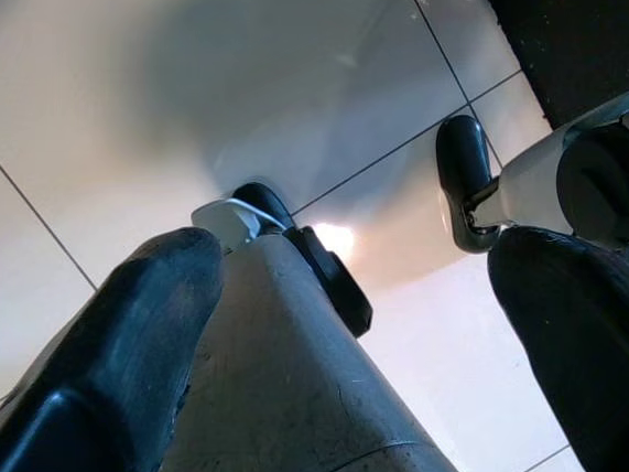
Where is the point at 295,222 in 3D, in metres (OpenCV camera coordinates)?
(-0.025, -0.020, 0.632)

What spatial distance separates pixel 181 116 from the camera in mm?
575

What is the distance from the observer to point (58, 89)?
55.4 centimetres

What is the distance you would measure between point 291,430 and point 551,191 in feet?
1.099

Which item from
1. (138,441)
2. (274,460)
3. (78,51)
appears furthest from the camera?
(78,51)

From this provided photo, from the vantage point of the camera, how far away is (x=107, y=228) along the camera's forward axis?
58.5 centimetres

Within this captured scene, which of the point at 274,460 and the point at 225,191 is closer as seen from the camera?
the point at 274,460

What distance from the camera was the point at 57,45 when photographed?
0.542m

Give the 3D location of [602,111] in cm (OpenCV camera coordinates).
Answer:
(21.3, -9.2, 32.1)

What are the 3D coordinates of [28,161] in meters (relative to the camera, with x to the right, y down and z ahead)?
(-0.364, -0.095, 0.568)

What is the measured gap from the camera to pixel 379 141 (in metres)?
0.596

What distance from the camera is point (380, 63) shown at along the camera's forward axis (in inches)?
22.75

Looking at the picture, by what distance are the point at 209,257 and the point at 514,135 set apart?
0.620 metres

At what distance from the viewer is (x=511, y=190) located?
44.1cm

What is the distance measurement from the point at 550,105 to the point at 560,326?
0.647 meters

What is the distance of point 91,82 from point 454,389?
660 mm

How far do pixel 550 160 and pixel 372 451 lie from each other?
0.338 m

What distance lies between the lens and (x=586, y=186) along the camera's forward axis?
293 millimetres

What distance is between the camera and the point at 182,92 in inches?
22.42

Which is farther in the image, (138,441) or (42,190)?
(42,190)

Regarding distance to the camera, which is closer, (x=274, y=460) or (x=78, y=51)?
(x=274, y=460)

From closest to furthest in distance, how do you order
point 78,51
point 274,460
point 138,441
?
point 138,441, point 274,460, point 78,51

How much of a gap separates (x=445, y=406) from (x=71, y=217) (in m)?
0.595
